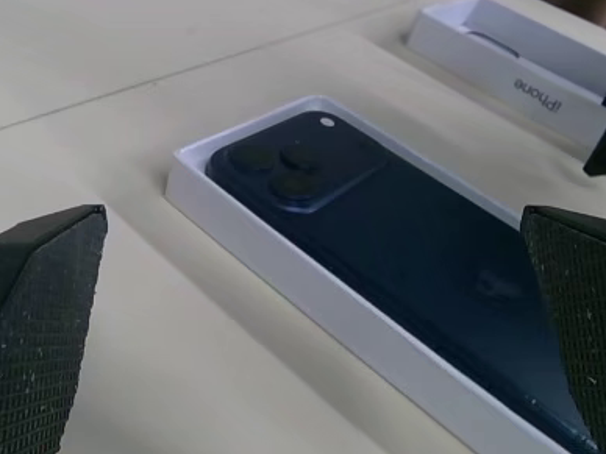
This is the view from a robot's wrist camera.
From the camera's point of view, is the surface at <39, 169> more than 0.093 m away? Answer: Yes.
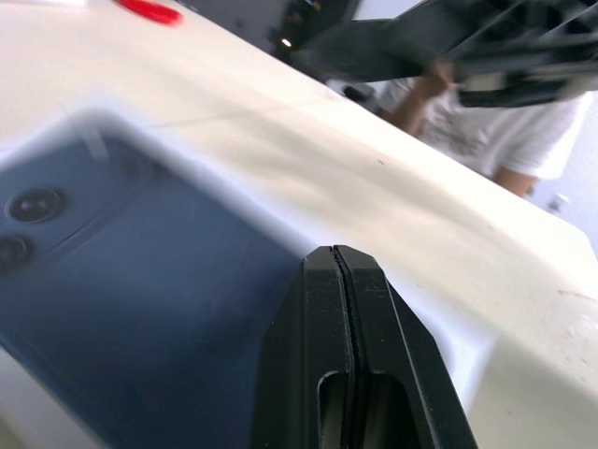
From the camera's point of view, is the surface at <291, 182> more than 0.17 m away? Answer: Yes.
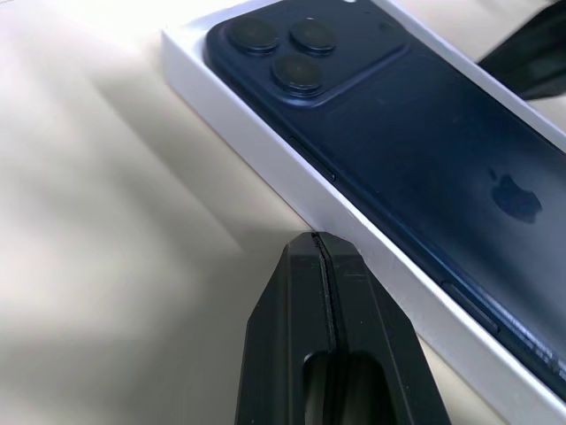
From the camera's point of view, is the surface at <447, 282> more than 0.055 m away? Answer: Yes.
